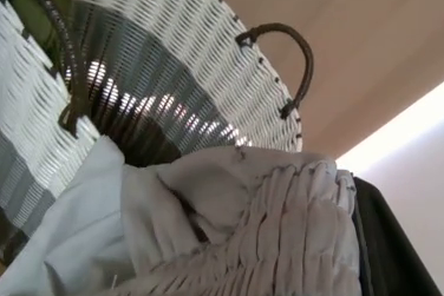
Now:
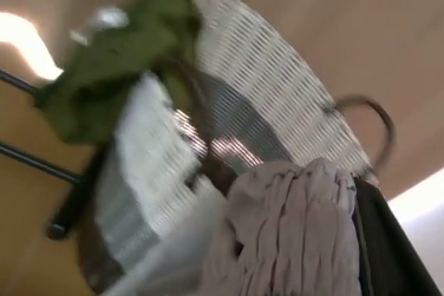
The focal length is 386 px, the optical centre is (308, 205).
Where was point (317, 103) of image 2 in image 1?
[229, 34]
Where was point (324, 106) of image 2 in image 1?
[237, 37]
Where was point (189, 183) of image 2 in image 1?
[67, 126]
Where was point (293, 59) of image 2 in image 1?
out of view
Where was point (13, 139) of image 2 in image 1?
out of view
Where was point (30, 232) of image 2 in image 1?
out of view
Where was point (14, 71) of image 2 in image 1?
out of view
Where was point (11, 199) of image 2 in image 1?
out of view
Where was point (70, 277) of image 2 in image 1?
out of view
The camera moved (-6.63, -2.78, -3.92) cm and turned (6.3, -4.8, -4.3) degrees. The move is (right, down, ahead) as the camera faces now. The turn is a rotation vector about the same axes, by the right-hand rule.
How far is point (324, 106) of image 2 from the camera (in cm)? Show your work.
Same point in image 1: (237, 37)
Lens distortion: small
Corrected for the turn = (237, 37) rotated by (-6.3, 4.8, 4.3) degrees = (283, 83)
Shift in x = 283 - 324 = -41 px
Pixels from centre = 283 - 308 = -25 px
Depth = (focal length * move right - pixels from centre * move ahead) / shift = (386 * (-6.63) - (-25) * (-3.92)) / (-41) = (-2559.18 - 98) / (-41) = -2657.18 / (-41) = 64.8 cm
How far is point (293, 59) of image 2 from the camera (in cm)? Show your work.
Same point in image 1: out of view, so can't triangulate
Estimated depth ~ 64.9 cm
